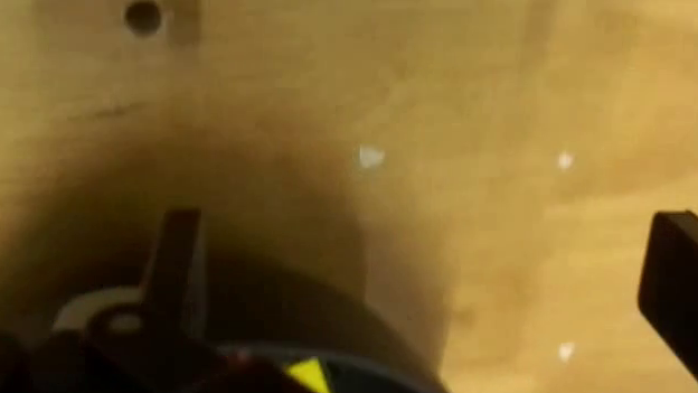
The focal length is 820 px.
* **point column 432, row 320 z distance from camera:** 28 centimeters.
* **depth to point column 2, row 251:** 22 centimeters.
* **distance camera to point column 115, row 142:** 21 centimeters.
* **point column 465, row 352 camera depth:** 30 centimeters.
* **point column 343, row 77 depth value:** 22 centimeters.
